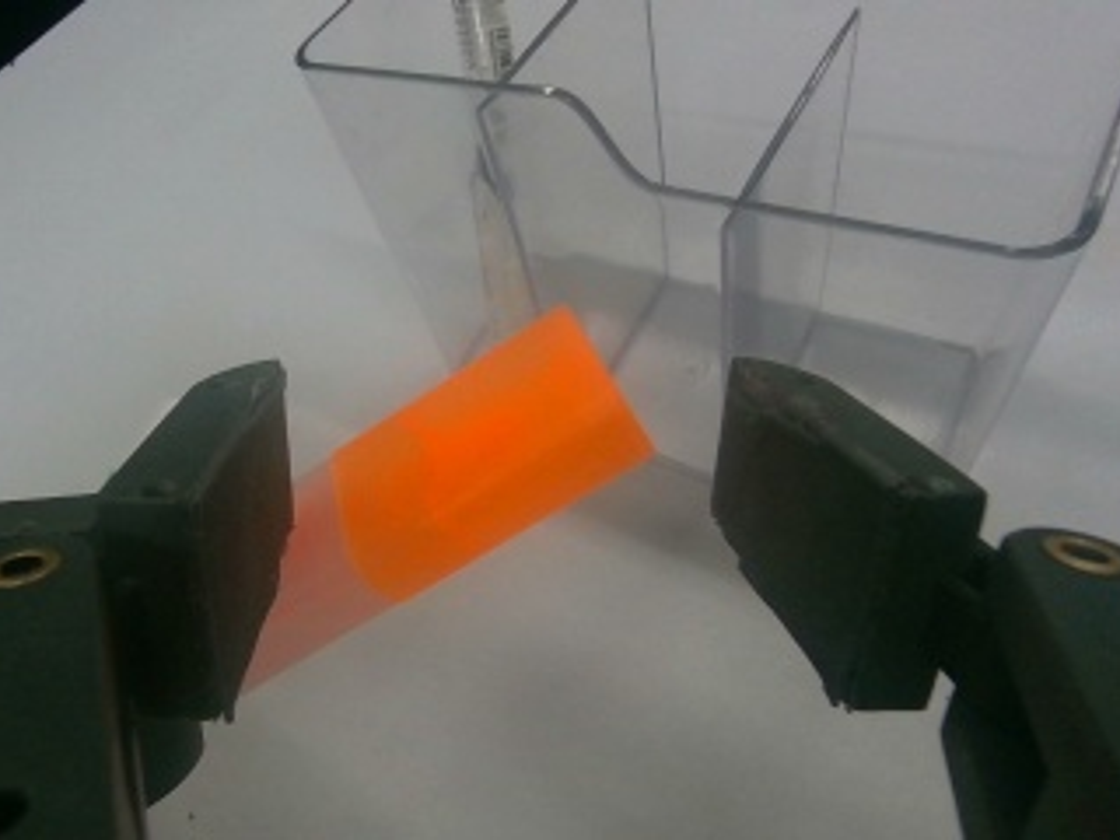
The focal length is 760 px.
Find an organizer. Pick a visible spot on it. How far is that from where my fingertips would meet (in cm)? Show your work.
Where the fingertips would meet: at (510, 464), depth ≈ 11.2 cm
Organizer: at (792, 180), depth ≈ 13.5 cm
Ahead = object depth − fingertip depth = 13.5 − 11.2 = 2.3 cm
Right of the fingertips ≈ 5.2 cm
Down from the fingertips ≈ -4.9 cm
Total distance = √(ahead² + right² + down²) = √(2.3² + 5.2² + (-4.9)²) = 7.5 cm
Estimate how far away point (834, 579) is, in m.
0.08
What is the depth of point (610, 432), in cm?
9.4
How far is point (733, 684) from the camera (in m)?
0.15
